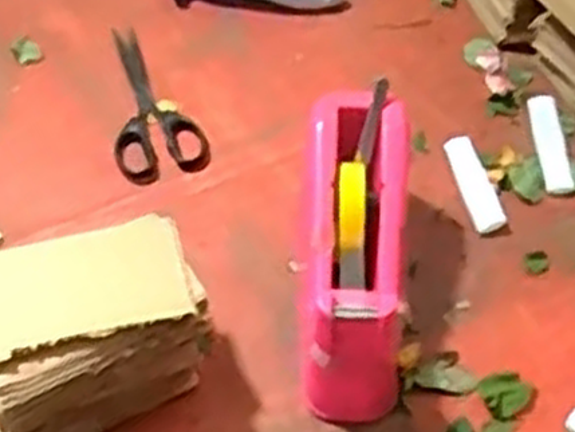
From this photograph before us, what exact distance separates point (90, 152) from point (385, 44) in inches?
10.56

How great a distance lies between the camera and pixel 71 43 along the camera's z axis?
34.54 inches

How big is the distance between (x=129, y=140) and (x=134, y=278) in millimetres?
215

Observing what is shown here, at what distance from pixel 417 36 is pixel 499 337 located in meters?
0.301

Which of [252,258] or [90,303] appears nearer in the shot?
[90,303]

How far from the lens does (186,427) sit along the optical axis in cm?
66.5

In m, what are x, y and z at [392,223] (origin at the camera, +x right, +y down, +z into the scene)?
(0.069, 0.005, 0.675)

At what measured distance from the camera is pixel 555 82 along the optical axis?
2.817 feet

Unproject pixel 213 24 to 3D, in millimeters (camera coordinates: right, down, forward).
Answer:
(-64, -166, 896)

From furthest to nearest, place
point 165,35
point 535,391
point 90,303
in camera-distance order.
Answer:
point 165,35 → point 535,391 → point 90,303

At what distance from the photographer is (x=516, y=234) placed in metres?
0.763

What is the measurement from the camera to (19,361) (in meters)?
0.595

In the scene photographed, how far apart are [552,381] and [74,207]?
368mm

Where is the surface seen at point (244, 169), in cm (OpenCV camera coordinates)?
(-3.4, -3.6, 79.8)

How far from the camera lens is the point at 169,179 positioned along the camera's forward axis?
0.790 meters

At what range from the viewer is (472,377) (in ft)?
2.263

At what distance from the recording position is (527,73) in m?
0.864

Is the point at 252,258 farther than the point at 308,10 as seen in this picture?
No

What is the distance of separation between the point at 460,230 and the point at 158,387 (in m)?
0.260

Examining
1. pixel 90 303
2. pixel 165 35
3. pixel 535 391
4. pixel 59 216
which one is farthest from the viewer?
pixel 165 35

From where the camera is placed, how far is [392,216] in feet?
2.219

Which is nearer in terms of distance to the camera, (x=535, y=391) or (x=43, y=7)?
(x=535, y=391)

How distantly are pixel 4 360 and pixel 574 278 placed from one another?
1.322ft
